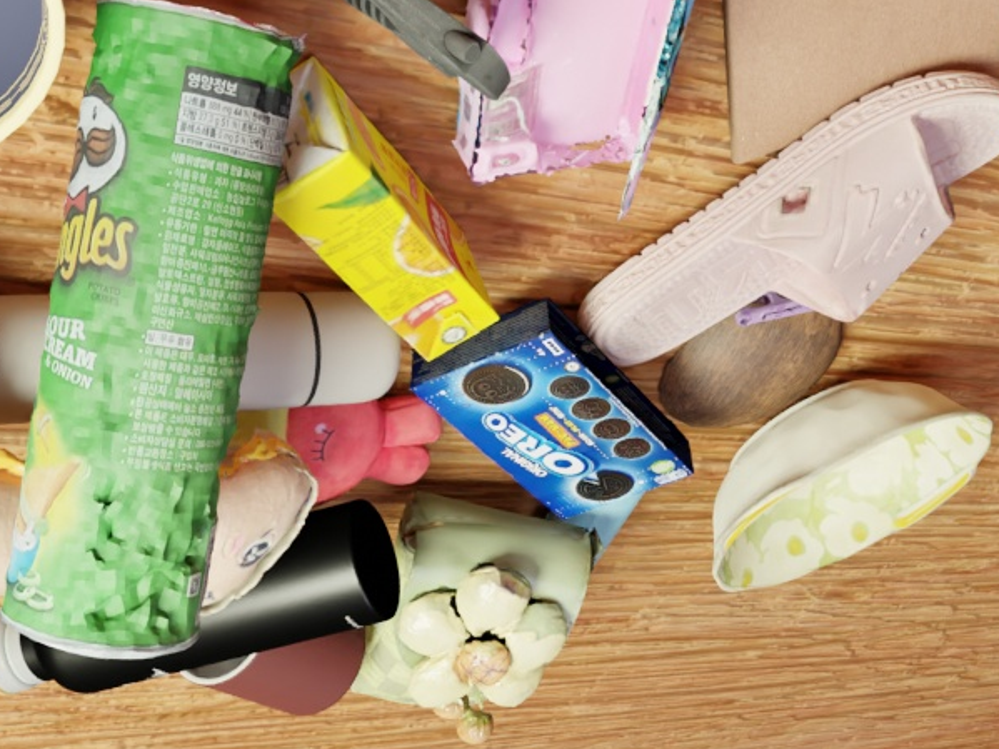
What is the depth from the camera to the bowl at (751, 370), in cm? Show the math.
Opposite edges: (670, 416), (832, 319)
Actual size parallel to the image plane ≈ 10.6 cm
Size in pixels = √((832 - 670)² + (416 - 319)²) = 189 px
Focal length ≈ 1530 px
Depth = focal length · actual size / size in pixels = 1530 · 10.6 / 189 = 85.8 cm
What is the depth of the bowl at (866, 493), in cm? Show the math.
Opposite edges: (713, 558), (990, 419)
Actual size parallel to the image plane ≈ 18.7 cm
Size in pixels = √((990 - 713)² + (558 - 419)²) = 310 px
Depth = focal length · actual size / size in pixels = 1530 · 18.7 / 310 = 92.3 cm
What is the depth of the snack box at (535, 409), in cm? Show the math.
Opposite edges: (469, 337), (634, 503)
Actual size parallel to the image plane ≈ 11.9 cm
Size in pixels = √((634 - 469)² + (503 - 337)²) = 234 px
Depth = focal length · actual size / size in pixels = 1530 · 11.9 / 234 = 77.8 cm
